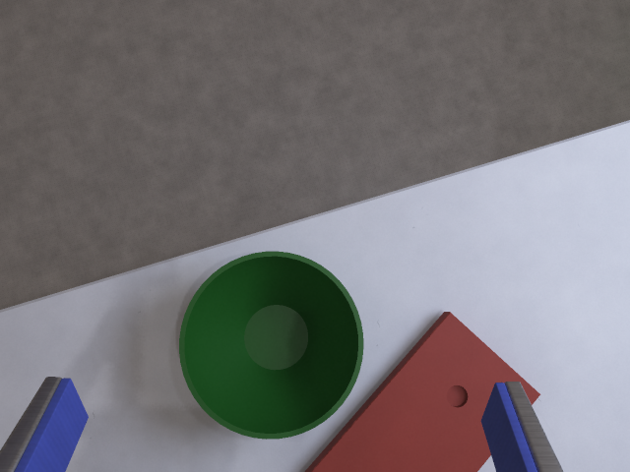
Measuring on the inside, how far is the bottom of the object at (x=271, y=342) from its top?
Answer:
about 1.7 inches
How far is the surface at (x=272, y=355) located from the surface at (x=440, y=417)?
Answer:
about 4.2 inches
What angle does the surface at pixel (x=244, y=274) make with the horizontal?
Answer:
about 62°
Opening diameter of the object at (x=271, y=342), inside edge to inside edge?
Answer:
about 3.6 inches
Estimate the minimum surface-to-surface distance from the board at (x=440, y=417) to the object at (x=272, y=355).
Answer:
about 1.3 inches
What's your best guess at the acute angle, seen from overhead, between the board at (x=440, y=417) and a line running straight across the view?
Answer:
about 47°
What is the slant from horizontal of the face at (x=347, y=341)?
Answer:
about 63°
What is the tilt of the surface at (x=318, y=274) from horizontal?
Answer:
about 67°
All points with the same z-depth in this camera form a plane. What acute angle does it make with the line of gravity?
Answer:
about 82°
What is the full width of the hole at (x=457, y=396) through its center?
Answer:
about 0.5 inches
